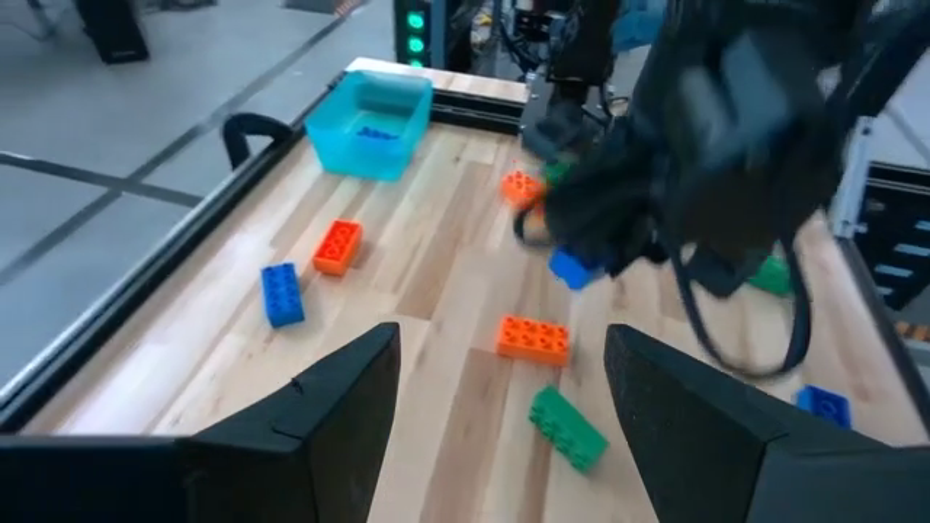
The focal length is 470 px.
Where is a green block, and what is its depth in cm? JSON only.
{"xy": [573, 435], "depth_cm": 35.5}
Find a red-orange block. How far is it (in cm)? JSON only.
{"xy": [334, 256], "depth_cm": 48.2}
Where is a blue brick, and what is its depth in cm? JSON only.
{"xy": [279, 275], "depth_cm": 46.1}
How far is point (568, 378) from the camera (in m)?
0.42
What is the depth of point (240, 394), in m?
0.39
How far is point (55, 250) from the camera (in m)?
1.70
